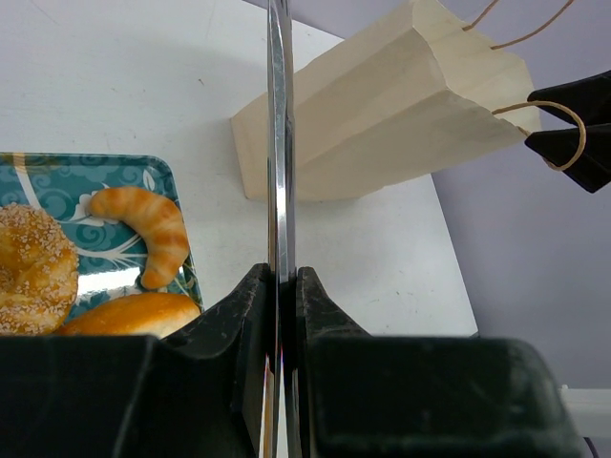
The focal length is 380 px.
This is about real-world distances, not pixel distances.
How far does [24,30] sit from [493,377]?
521 mm

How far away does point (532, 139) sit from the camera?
0.365 m

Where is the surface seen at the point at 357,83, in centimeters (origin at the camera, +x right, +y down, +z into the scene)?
(5.5, -13.8, 34.6)

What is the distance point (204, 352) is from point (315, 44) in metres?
0.771

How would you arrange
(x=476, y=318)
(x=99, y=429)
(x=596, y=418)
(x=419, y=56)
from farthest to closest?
(x=476, y=318) → (x=596, y=418) → (x=419, y=56) → (x=99, y=429)

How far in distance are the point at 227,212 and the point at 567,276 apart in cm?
73.1

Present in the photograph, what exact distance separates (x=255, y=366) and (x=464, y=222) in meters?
0.930

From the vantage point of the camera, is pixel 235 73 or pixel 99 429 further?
pixel 235 73

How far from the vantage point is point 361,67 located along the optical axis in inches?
13.17

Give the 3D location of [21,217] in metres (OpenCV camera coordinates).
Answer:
(-0.210, -0.012, 0.281)

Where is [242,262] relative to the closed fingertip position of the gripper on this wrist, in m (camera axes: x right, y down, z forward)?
(-0.069, 0.023, 0.347)

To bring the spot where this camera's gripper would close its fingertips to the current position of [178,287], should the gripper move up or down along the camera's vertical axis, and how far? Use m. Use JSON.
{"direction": "down", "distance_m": 0.046}

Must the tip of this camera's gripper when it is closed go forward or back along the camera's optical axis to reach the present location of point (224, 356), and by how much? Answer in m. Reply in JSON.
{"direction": "back", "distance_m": 0.088}

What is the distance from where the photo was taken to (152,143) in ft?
1.485

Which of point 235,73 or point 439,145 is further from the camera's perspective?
point 235,73

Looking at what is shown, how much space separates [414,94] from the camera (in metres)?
0.327

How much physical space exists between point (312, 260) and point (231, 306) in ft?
1.586

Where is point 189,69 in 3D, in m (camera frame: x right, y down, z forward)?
(-0.151, -0.226, 0.516)

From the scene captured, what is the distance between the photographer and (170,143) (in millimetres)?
470

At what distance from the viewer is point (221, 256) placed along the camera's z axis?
1.572 feet

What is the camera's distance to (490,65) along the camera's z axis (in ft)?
1.412

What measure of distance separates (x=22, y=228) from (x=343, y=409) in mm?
327

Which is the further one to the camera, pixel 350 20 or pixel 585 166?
pixel 350 20

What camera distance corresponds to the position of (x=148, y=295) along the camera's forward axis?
0.368 metres

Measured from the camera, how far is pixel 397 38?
0.999ft

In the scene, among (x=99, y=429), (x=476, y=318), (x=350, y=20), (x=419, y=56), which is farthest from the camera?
(x=476, y=318)

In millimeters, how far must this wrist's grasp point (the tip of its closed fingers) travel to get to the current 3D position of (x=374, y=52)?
253
